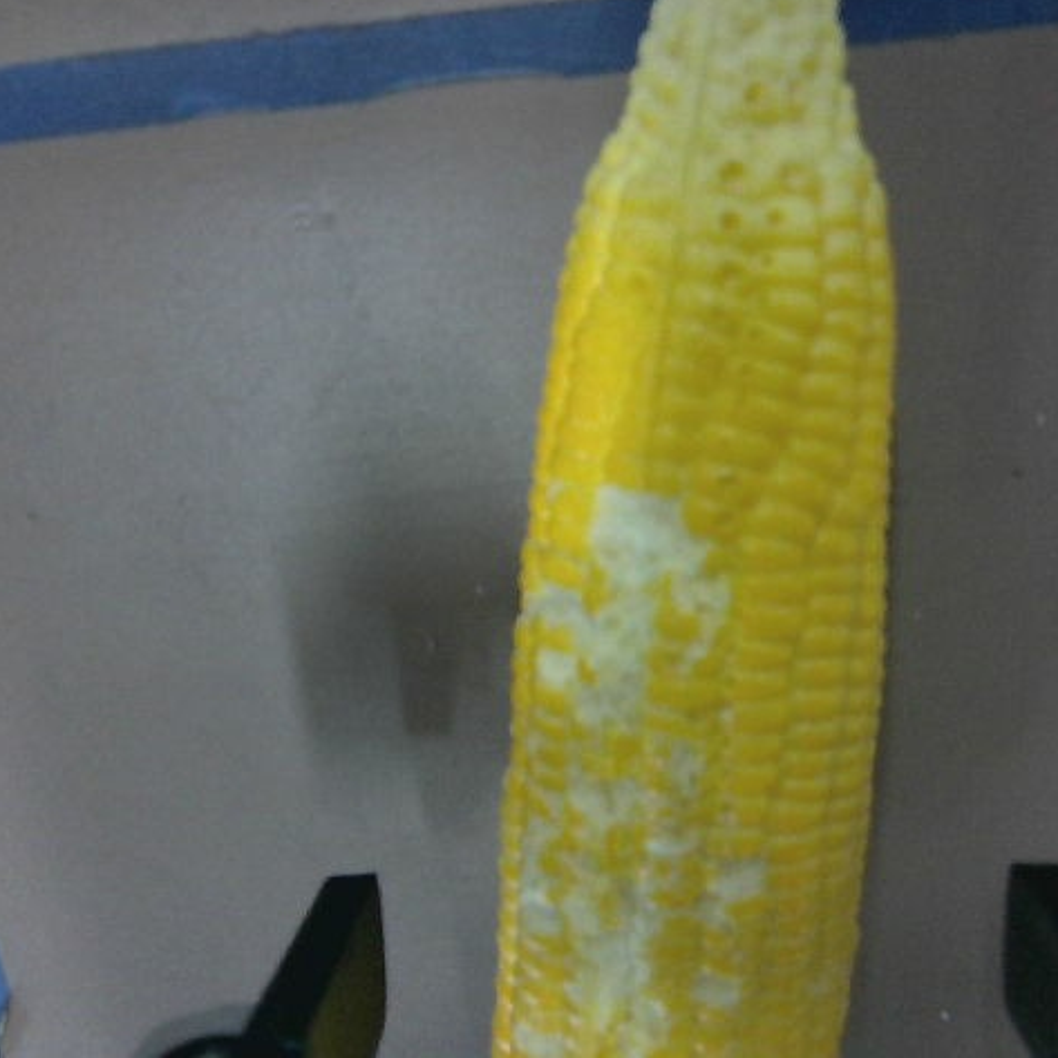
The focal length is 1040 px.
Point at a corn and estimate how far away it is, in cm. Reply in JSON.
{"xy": [701, 627], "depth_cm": 12.1}
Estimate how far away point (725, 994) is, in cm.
13.0
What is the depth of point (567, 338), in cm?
12.7
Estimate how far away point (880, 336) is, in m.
0.123
